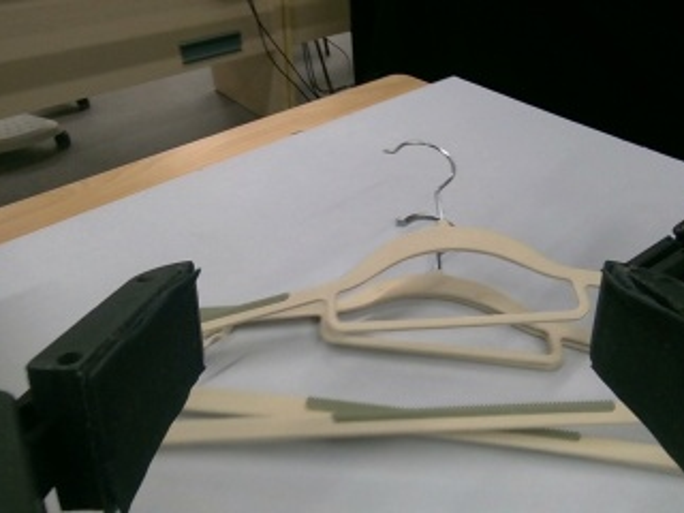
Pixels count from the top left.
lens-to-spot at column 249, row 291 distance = 0.341 meters
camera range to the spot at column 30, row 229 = 0.425 meters
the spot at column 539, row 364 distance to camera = 0.288 meters
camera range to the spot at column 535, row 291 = 0.339 meters
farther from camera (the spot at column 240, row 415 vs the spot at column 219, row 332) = the spot at column 219, row 332
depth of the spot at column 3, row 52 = 1.160 meters
